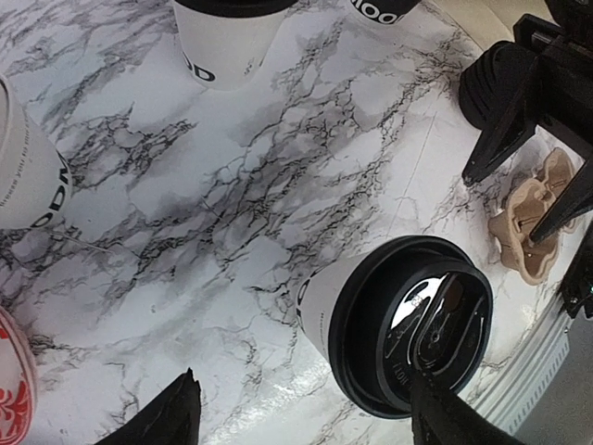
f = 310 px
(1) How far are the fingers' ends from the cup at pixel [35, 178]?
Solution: 18 cm.
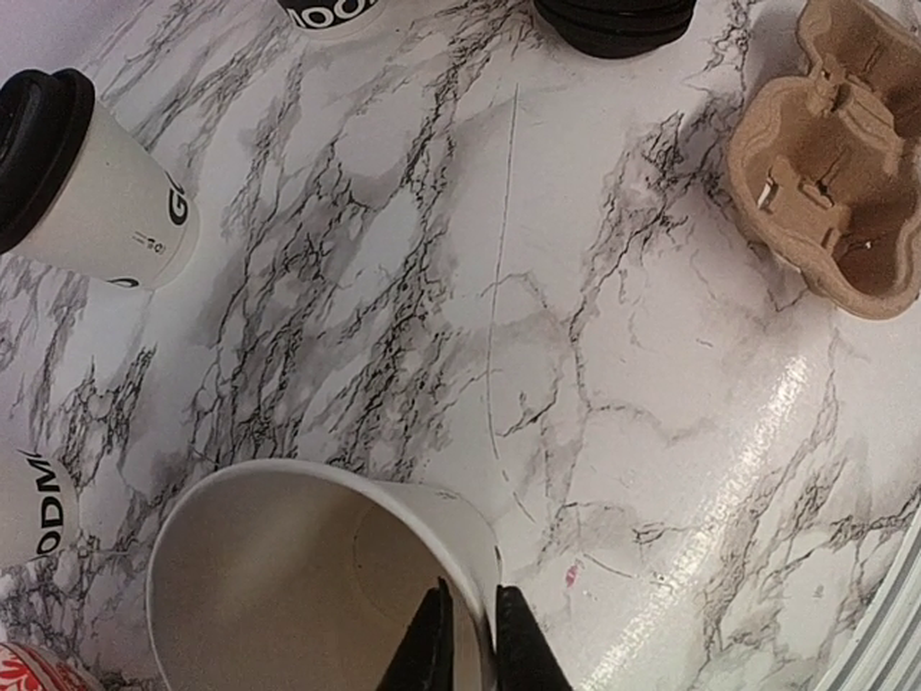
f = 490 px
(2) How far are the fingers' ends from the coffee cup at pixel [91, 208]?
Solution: 21 cm.
